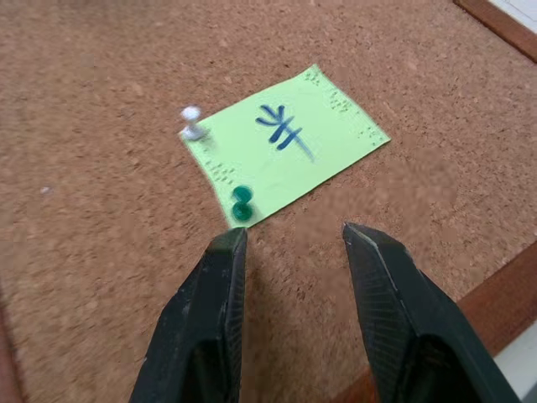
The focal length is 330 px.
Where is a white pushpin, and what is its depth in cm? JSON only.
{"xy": [193, 132], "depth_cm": 13.4}
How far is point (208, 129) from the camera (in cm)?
14.0
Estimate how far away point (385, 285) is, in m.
0.071
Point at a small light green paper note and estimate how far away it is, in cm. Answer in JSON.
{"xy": [295, 133], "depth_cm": 14.2}
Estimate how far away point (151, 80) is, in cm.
15.0
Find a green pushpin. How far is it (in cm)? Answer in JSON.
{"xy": [241, 210], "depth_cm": 12.0}
